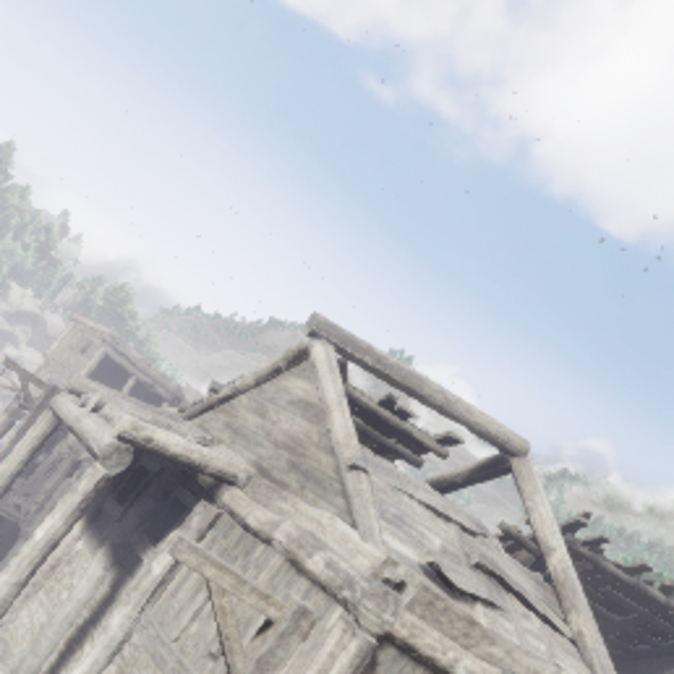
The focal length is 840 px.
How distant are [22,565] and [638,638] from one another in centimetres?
1623

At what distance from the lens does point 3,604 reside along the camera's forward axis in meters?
12.2

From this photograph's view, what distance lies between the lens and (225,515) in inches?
534

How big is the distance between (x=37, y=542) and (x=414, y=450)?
7.92 meters

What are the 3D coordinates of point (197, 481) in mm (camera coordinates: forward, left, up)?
(14965, 2598, -2724)

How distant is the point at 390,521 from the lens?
36.5 feet

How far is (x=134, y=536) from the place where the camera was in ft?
49.3

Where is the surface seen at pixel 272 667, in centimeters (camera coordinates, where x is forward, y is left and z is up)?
(703, 57, -293)

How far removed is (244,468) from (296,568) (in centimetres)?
314

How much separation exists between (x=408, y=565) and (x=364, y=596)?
3.43 ft

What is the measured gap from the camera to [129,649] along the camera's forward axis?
12857 mm

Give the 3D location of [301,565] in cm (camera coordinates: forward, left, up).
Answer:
(1102, 50, -314)

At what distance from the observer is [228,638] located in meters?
6.92

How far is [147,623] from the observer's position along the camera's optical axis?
12.9 m

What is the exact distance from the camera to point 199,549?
675 centimetres

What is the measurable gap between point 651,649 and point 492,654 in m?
13.3

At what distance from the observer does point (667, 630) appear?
20987 millimetres

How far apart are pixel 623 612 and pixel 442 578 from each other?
484 inches
